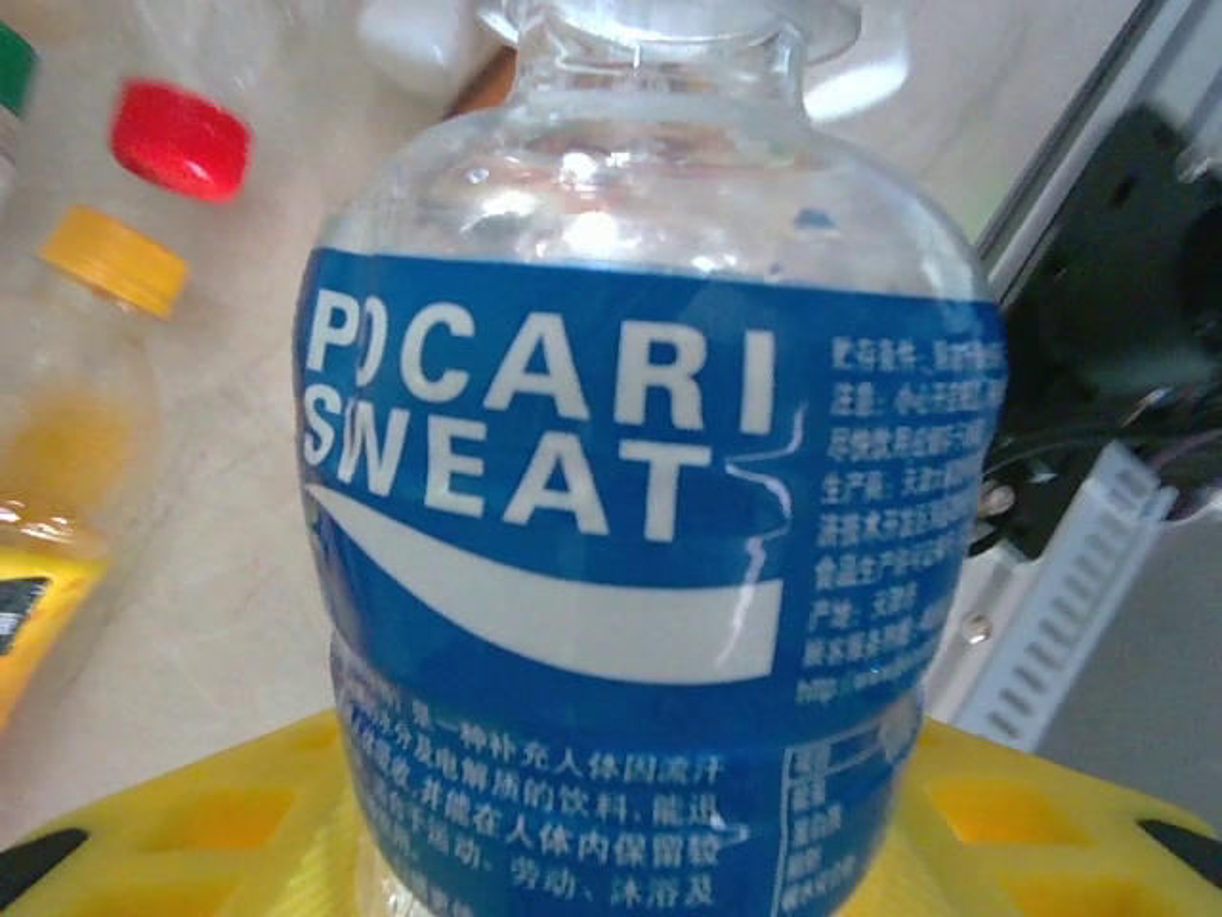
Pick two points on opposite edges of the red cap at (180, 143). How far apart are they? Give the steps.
Physical size ≈ 2.5 cm
Edges: (164, 187), (198, 96)
Apparent size = √((198 - 164)² + (187 - 96)²) = 97 px
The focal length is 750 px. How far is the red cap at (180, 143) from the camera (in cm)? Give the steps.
Depth = focal length · physical size / apparent size = 750 · 2.5 / 97 = 19.3 cm
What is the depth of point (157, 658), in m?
0.223
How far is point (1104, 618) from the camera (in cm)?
31.5
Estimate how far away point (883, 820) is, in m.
0.062
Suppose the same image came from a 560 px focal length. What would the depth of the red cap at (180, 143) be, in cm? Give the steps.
Depth = focal length · physical size / apparent size = 560 · 2.5 / 97 = 14.4 cm
